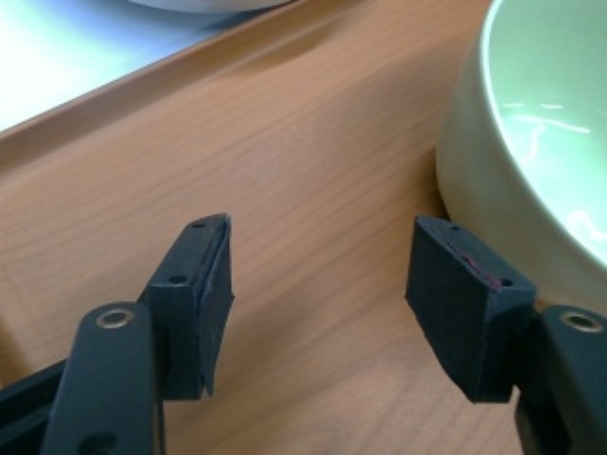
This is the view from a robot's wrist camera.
Question: Give me the range from the camera to the green bowl at (571, 143).
Answer: 7.2 inches.

Question: How much is the distance from pixel (33, 97) to the green bowl at (571, 143)?
Answer: 8.8 inches.

Question: what depth is pixel (21, 232) at
Answer: 5.3 inches.

Question: Along the viewing direction, how far away is pixel (211, 54)?
Answer: 6.6 inches.

Question: So how far away from us is pixel (507, 289) in this picture?
Answer: 2.8 inches.

Question: Work out how far pixel (21, 232) is from pixel (467, 404).
Answer: 6.5 inches.

Question: How much distance separates the camera from pixel (50, 298)?
Answer: 5.1 inches.

